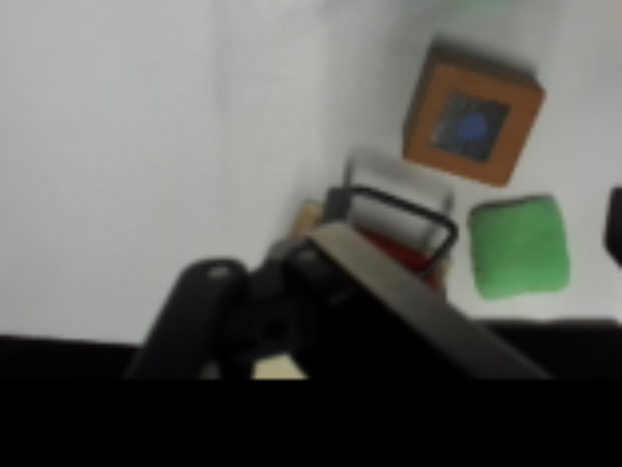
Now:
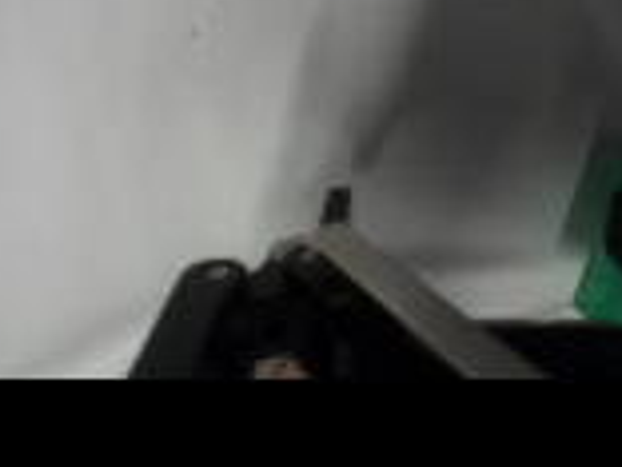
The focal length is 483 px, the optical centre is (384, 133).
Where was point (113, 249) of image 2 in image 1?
[343, 47]
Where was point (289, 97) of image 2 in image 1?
out of view
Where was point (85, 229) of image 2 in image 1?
[328, 40]
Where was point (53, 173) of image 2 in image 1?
[310, 15]
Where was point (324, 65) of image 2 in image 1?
out of view
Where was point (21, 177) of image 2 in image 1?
[296, 21]
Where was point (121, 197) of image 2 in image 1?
[343, 18]
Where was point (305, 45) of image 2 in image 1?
out of view
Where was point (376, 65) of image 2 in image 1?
out of view
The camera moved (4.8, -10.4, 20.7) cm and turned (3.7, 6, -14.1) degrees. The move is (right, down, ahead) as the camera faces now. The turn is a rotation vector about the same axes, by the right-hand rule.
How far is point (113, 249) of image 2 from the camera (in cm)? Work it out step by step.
Same point in image 1: (343, 47)
Lens distortion: small
Corrected for the turn = (343, 47) rotated by (-3.7, -6, 14.1) degrees = (311, 64)
Parallax in x = 311 - 113 = 198 px
Pixels from centre = 311 - 384 = -73 px
Depth = (focal length * move right - pixels from centre * move ahead) / parallax = (483 * 4.8 - (-73) * 20.7) / 198 = (2318.4 - (-1511.1)) / 198 = 3829.5 / 198 = 19.3 cm
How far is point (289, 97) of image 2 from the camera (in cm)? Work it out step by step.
Same point in image 1: out of view, so can't triangulate
Depth by eye ~ 17.3 cm
